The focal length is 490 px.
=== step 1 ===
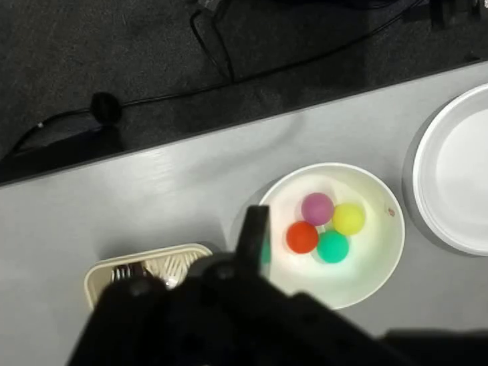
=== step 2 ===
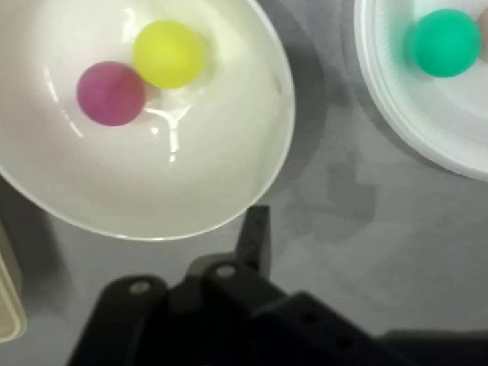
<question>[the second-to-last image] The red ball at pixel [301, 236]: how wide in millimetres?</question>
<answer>Looks like 41 mm.</answer>
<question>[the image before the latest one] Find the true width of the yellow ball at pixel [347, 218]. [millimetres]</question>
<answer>39 mm, roughly.</answer>
